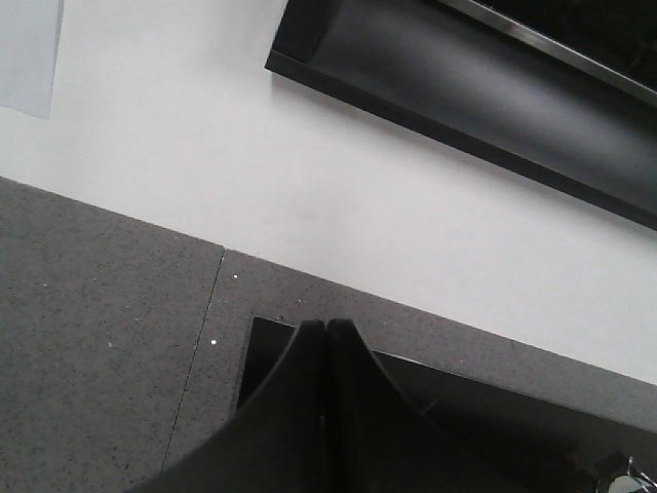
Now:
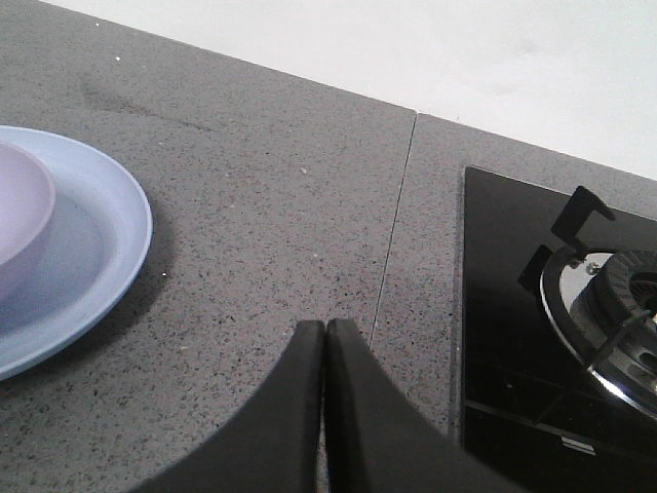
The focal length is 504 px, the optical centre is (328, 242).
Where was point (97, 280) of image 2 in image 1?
out of view
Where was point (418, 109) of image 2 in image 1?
[226, 245]
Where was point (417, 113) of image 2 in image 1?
[225, 249]
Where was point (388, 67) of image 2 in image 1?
[199, 215]
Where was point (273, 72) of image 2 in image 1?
[93, 208]
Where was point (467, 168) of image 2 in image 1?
[254, 317]
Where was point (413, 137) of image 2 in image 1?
[217, 280]
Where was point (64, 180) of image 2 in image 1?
out of view
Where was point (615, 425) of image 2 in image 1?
out of view
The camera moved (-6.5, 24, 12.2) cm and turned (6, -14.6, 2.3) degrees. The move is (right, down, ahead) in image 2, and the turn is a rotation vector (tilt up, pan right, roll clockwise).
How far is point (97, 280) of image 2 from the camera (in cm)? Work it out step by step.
Match in image 1: out of view, so can't triangulate
Depth by eye ≈ 30.8 cm
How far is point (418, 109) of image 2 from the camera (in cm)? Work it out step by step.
Match in image 1: (226, 245)
Lens distortion: small
With the camera's turn undone = (226, 245) rotated by (-6, 14.6, -2.3) degrees = (357, 299)
Shift in y = 299 − 109 = 190 px
Pixels from centre = 299 − 242 = 57 px
Depth = (focal length × move down − pixels from centre × move ahead) ÷ shift = (504 × 24 − 57 × 12.2) ÷ 190 = (12096 − 695.4) ÷ 190 = 11400.6 ÷ 190 = 60.0 cm
